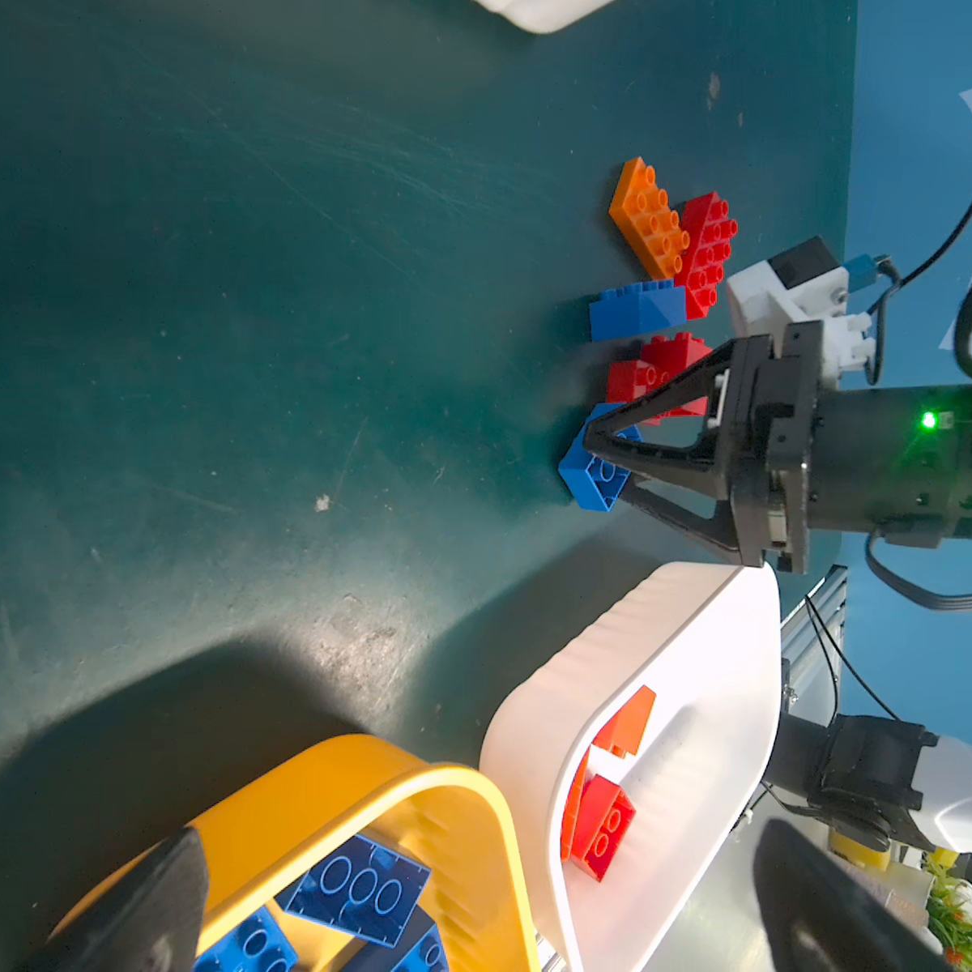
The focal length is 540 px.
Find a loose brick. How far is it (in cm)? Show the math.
Position in the image: (645, 310)
Edge pixels: (589, 316), (685, 302)
Size in pixels = √((685 - 589)² + (316 - 302)²) = 97 px
Real size ≈ 5.5 cm
Depth = focal length · real size / size in pixels = 540 · 5.5 / 97 = 30.6 cm
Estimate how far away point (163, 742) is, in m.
0.181
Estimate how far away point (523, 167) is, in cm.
25.5
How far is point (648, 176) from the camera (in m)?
0.303
